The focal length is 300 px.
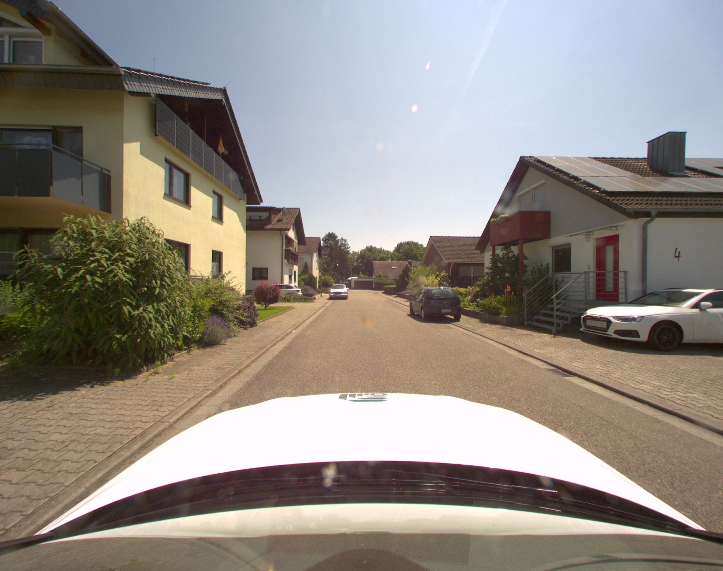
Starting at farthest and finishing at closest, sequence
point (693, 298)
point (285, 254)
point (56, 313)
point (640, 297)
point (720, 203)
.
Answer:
1. point (285, 254)
2. point (720, 203)
3. point (640, 297)
4. point (693, 298)
5. point (56, 313)

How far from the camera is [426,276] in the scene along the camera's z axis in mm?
27081

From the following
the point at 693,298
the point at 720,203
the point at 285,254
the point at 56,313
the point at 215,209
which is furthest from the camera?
the point at 285,254

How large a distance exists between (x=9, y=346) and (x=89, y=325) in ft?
7.09

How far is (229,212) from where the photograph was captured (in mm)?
15535

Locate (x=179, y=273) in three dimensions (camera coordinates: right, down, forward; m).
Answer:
(-3.40, -0.22, 5.50)

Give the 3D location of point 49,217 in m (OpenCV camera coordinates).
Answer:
(-8.62, -1.84, 8.09)

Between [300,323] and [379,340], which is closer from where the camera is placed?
[379,340]

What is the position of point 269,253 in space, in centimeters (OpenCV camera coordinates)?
(-872, -300, 2783)

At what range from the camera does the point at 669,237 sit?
902cm

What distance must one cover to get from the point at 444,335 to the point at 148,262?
7329mm

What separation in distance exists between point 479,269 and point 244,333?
24.6 meters

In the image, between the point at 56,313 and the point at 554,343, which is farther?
the point at 554,343

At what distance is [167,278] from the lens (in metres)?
5.41

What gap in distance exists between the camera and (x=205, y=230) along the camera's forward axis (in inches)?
509

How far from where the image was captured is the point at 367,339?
777 centimetres

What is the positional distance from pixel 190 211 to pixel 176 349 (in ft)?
24.9

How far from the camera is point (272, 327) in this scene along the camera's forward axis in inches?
390

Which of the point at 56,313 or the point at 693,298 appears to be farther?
the point at 693,298

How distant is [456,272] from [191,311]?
25756 millimetres

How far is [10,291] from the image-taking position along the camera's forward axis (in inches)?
217

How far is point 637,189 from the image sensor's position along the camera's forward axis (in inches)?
378

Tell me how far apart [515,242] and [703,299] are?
24.9 feet
